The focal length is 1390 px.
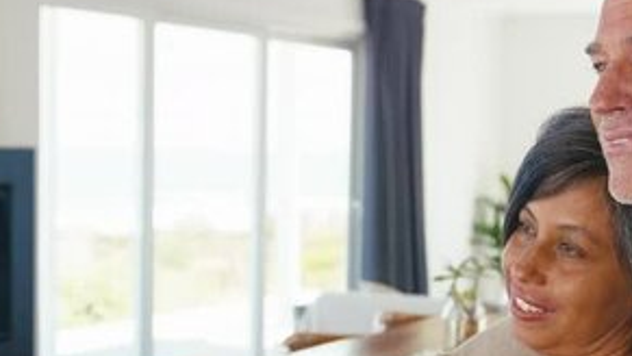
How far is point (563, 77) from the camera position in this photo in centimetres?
1074

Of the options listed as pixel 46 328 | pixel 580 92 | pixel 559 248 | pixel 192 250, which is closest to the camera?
pixel 559 248

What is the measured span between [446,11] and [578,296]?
8.46 metres

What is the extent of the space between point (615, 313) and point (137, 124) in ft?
17.5

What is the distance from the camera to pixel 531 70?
35.7ft

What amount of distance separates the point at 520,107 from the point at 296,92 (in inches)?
123

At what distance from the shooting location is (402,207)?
8.94 meters

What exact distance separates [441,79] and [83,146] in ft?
13.3

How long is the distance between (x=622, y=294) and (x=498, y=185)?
30.5 ft

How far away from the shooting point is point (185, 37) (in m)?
7.14

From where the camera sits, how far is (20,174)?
5067 millimetres

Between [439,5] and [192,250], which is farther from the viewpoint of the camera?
[439,5]

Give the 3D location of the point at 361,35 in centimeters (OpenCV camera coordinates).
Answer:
(29, -89, 875)

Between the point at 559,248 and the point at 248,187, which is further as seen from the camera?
the point at 248,187

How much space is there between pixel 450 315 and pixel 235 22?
4171 mm

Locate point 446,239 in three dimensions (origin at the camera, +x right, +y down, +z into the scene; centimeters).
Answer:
(94, 45, 1004)

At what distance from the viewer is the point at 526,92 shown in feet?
35.7

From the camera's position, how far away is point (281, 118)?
815 centimetres

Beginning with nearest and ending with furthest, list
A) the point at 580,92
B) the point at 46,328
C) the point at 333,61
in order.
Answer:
the point at 46,328, the point at 333,61, the point at 580,92

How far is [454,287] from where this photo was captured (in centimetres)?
357

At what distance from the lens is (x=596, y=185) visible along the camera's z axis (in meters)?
1.54

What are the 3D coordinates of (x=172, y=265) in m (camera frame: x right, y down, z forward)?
(-0.73, 0.45, 7.10)

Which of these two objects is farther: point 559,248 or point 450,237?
point 450,237
